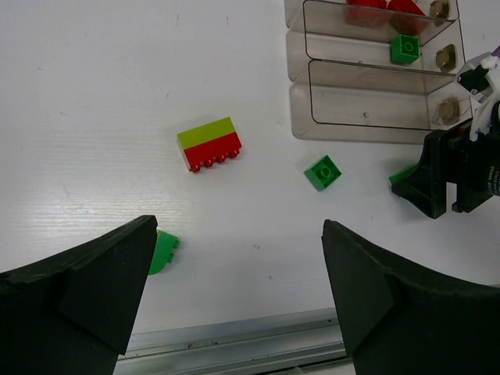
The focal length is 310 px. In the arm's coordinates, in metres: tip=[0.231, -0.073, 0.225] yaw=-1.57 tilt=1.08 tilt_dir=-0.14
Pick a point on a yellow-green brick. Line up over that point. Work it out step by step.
Yellow-green brick: at (201, 134)
Where the gripper would land: (198, 236)
Error right in the image ≈ -0.003 m
Error up in the image ≈ 0.110 m
Image right, in the arm's axes = (cos(yaw), sin(yaw)) = (cos(-1.57), sin(-1.57)) = (0.001, -1.000)
Image up, in the arm's axes = (-sin(yaw), cos(yaw)) = (1.000, 0.001)
Move = error right × image right + error up × image up = -0.003 × (0.001, -1.000) + 0.110 × (1.000, 0.001) = (0.110, 0.003) m
Target = tip + move = (0.231, -0.073) + (0.110, 0.003) = (0.341, -0.070) m
Distance to move = √(0.110² + 0.003²) = 0.110 m
Lined up already (within 0.02 m)? 0.110 ≥ 0.02, so no
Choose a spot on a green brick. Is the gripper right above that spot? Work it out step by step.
Green brick: at (323, 172)
Where the gripper would land: (198, 236)
Error right in the image ≈ 0.153 m
Error up in the image ≈ 0.082 m
Image right, in the arm's axes = (cos(yaw), sin(yaw)) = (cos(-1.57), sin(-1.57)) = (0.001, -1.000)
Image up, in the arm's axes = (-sin(yaw), cos(yaw)) = (1.000, 0.001)
Move = error right × image right + error up × image up = 0.153 × (0.001, -1.000) + 0.082 × (1.000, 0.001) = (0.082, -0.153) m
Target = tip + move = (0.231, -0.073) + (0.082, -0.153) = (0.313, -0.226) m
Distance to move = √(0.082² + (-0.153)²) = 0.174 m
Lined up (within 0.02 m)? 0.174 ≥ 0.02, so no
